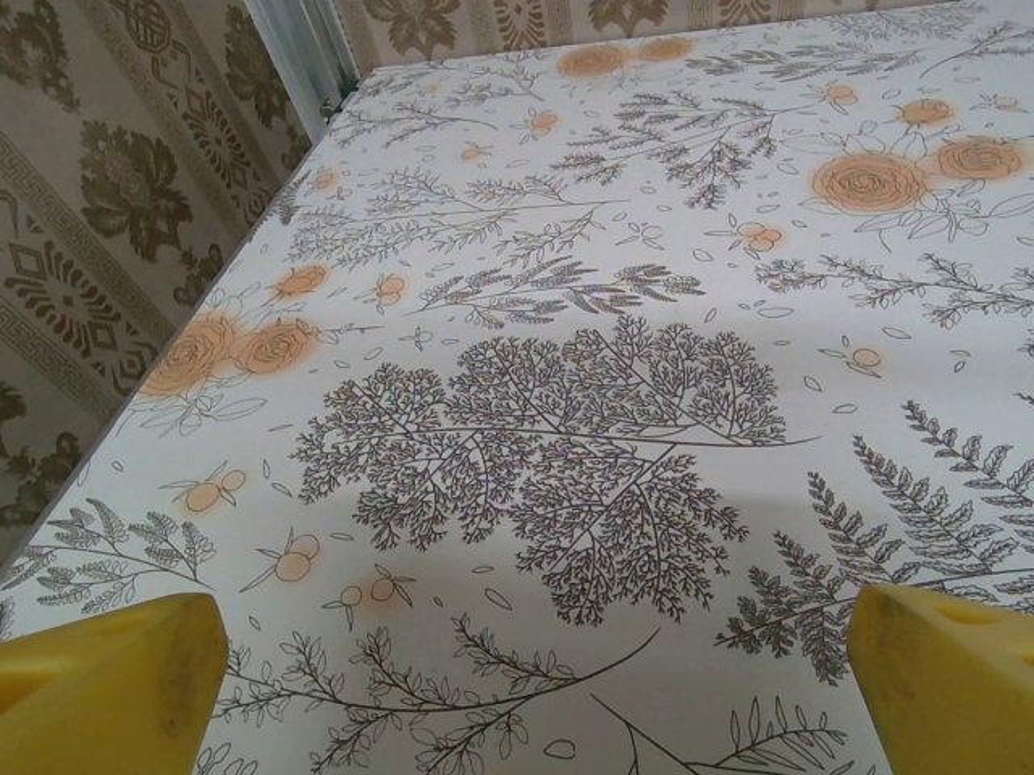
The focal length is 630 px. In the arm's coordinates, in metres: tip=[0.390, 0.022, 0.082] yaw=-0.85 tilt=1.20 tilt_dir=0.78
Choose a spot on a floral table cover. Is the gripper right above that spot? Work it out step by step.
Floral table cover: at (611, 356)
Spot straight below the gripper: (584, 734)
Offset right in the picture ≈ 0.018 m
Offset up in the picture ≈ 0.113 m
Picture right, in the arm's axes = (cos(yaw), sin(yaw)) = (cos(-0.85), sin(-0.85)) = (0.660, -0.751)
Picture up, in the arm's axes = (-sin(yaw), cos(yaw)) = (0.751, 0.660)
Move = offset right × picture right + offset up × picture up = 0.018 × (0.660, -0.751) + 0.113 × (0.751, 0.660) = (0.097, 0.061) m
Goal = tip + move = (0.390, 0.022) + (0.097, 0.061) = (0.487, 0.083) m
Length of the move = √(0.097² + 0.061²) = 0.115 m
Lined up (within 0.02 m)? 0.115 ≥ 0.02, so no
